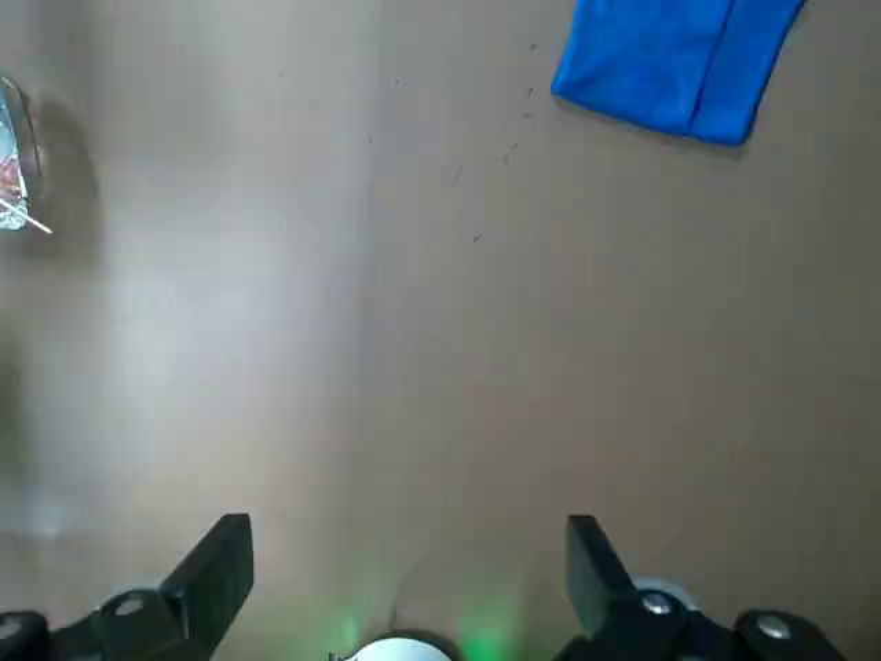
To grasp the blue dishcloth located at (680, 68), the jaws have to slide right.
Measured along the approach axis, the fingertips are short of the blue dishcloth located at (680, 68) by 0.316m.
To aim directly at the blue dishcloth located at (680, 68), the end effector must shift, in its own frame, up.
